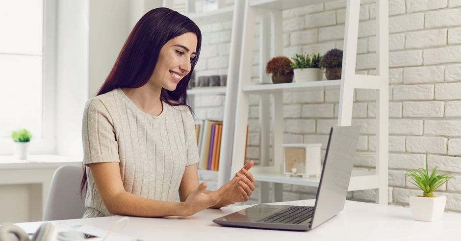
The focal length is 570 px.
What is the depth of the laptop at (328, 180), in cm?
152.7
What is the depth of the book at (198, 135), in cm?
331.6
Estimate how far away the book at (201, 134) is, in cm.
326.0
